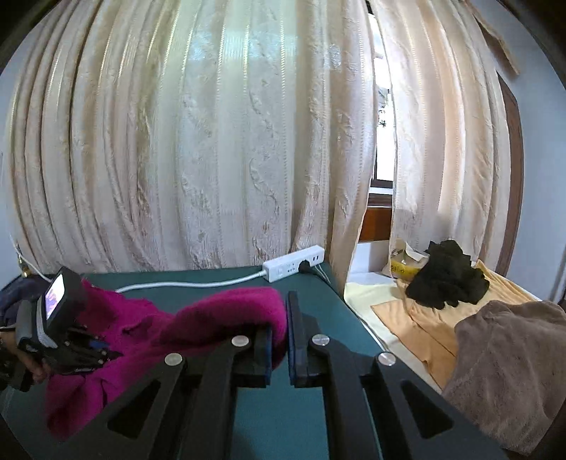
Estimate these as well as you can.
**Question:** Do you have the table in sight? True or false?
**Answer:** true

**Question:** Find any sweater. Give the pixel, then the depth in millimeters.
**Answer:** (212, 311), 88 mm

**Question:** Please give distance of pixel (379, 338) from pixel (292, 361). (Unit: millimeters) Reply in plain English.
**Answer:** 370 mm

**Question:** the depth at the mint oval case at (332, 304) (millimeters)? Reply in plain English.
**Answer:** No mint oval case in view, so I can't say.

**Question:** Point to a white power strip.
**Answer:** (294, 264)

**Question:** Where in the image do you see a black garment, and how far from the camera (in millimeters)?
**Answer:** (446, 280), 454 mm

